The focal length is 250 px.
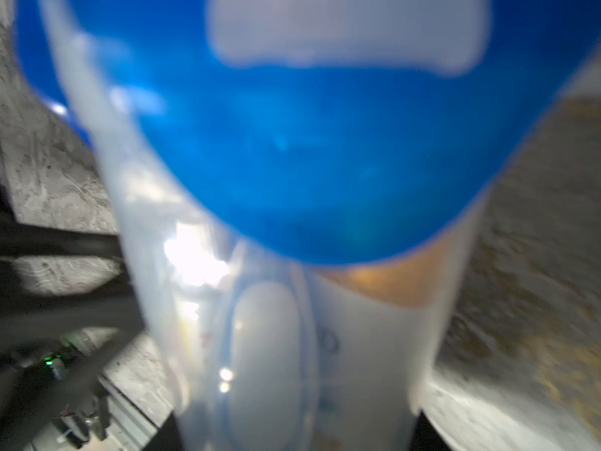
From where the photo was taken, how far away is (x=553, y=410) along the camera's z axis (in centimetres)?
8.8

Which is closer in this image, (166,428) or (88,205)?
(166,428)

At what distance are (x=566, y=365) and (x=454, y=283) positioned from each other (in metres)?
0.037

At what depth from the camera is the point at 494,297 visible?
0.089 meters

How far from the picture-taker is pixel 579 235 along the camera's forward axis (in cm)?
7.6

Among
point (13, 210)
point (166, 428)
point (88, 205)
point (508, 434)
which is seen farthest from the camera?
point (13, 210)

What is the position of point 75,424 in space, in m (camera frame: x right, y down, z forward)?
(-0.268, 0.221, 0.301)

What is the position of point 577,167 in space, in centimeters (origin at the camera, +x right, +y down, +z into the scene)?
(8.0, -1.6, 7.3)

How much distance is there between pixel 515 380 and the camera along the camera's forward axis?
0.300 feet

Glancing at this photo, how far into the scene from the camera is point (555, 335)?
83 millimetres

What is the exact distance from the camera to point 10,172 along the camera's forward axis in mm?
310

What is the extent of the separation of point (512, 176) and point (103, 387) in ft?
1.335

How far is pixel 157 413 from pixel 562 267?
0.306m

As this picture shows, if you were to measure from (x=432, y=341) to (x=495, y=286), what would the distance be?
36 millimetres

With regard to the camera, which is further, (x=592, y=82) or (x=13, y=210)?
(x=13, y=210)

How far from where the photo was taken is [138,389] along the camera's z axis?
0.247 m

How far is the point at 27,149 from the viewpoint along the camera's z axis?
269 millimetres
